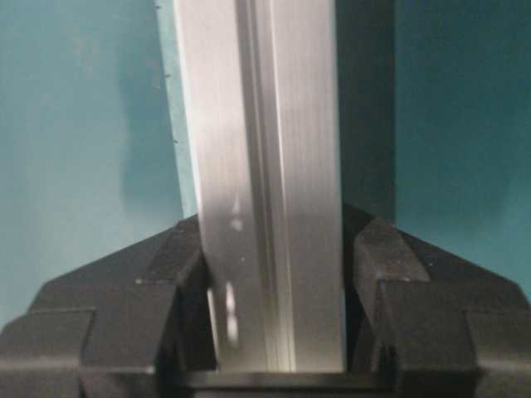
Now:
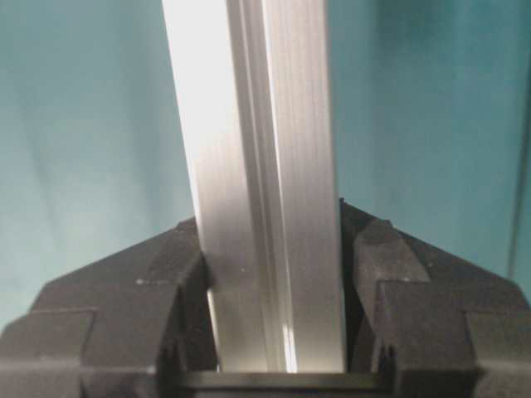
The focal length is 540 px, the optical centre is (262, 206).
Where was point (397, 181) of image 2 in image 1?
out of view
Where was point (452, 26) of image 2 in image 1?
out of view
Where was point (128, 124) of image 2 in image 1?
out of view
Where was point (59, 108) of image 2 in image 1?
out of view
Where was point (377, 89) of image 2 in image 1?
[510, 178]
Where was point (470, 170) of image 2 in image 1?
out of view
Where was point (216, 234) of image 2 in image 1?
moved
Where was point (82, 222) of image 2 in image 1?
out of view
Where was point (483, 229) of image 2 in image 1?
out of view
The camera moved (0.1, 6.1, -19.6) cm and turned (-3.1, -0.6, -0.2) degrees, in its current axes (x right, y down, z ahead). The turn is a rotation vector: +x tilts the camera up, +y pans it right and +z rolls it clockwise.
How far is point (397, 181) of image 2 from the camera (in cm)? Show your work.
In image 1: out of view, so can't triangulate
Depth ≈ 38.3 cm
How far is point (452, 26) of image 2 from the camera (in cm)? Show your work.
In image 1: out of view, so can't triangulate
Depth ≈ 34.0 cm
